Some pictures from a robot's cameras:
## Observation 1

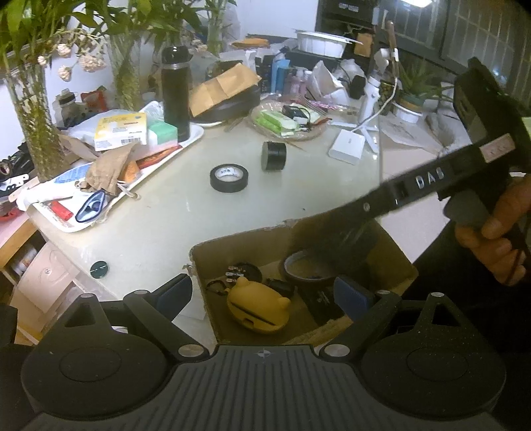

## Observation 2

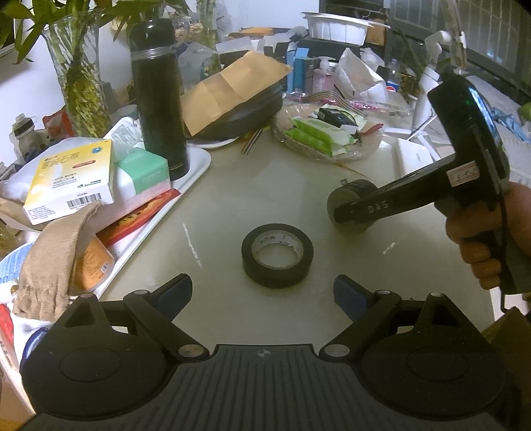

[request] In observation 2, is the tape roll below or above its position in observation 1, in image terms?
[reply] Below.
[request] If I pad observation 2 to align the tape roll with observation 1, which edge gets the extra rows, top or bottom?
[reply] Bottom.
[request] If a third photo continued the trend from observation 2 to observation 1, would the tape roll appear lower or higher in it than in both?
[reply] Higher.
